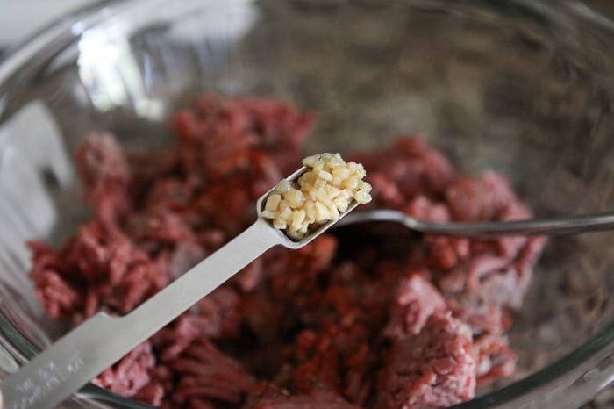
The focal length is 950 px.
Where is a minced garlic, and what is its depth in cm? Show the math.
Location: (317, 194)
Edges: (270, 219), (364, 169)
Size in the image = sqrt((364 - 270)**2 + (219 - 169)**2) = 106 px
Actual size ~ 2.9 cm
Depth = focal length * actual size / size in the image = 950 * 2.9 / 106 = 26.0 cm
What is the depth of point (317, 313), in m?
0.330
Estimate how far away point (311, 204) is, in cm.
25.6
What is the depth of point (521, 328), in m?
0.340
